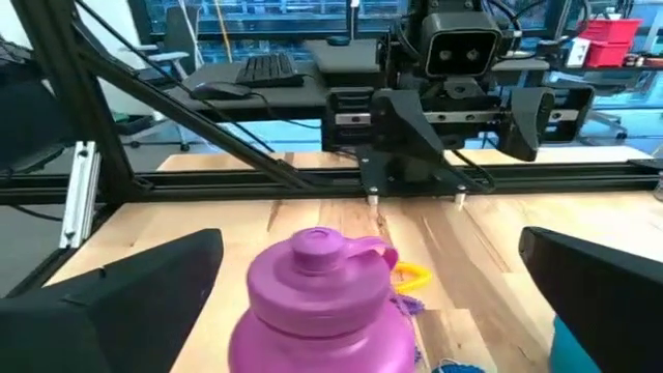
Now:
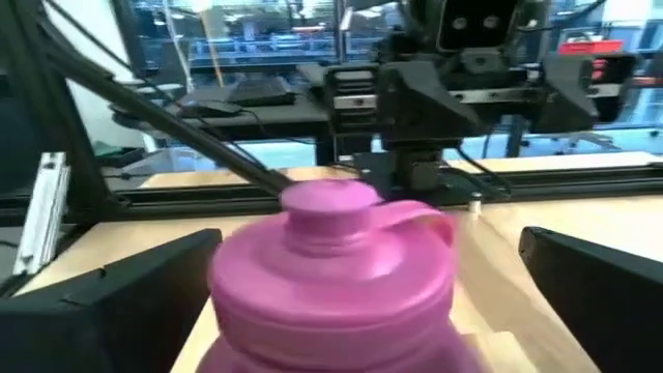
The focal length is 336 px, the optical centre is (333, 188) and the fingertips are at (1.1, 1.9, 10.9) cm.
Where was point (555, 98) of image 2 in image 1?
[514, 129]
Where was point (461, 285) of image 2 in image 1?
[434, 267]
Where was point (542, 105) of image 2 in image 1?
[509, 131]
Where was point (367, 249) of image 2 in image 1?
[338, 270]
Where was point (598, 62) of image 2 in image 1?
[561, 91]
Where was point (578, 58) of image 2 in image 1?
[540, 91]
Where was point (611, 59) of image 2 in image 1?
[572, 90]
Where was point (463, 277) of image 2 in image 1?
[437, 260]
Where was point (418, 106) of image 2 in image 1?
[402, 129]
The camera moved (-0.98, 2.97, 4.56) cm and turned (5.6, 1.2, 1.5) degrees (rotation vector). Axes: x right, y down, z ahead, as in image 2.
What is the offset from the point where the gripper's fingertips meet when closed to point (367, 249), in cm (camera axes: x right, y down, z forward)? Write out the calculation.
Match in image 1: (338, 270)
Lens distortion: small
Without the rotation = (338, 270) rotated by (-5.6, -1.2, -1.5) degrees = (334, 306)
Disparity in y = 306 - 249 = 57 px
Pixels from centre = 306 - 188 = 118 px
Depth = (focal length * move down - pixels from centre * move ahead) / disparity = (336 * 2.97 - 118 * 4.56) / 57 = (997.92 - 538.08) / 57 = 459.84 / 57 = 8.1 cm
Right of the camera = (x - centre x) * depth / focal length = (367 - 333) * 8.1 / 336 = 0.8 cm
Down from the camera = (y - centre y) * depth / focal length = (249 - 188) * 8.1 / 336 = 1.5 cm
From the fingertips = (right, down, depth) - fingertips = (0.8, 1.5, 8.1) - (1.1, 1.9, 10.9) = (-0.3, -0.4, -2.8) cm
Would closing now pinch that exact spot? maybe
